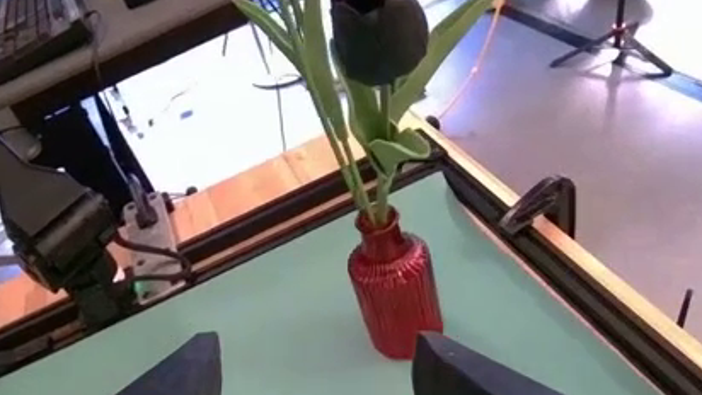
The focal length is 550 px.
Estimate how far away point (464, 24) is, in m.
0.28
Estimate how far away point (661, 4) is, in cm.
227.8
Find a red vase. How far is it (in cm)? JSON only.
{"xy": [392, 295], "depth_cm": 38.7}
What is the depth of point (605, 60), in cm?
212.2
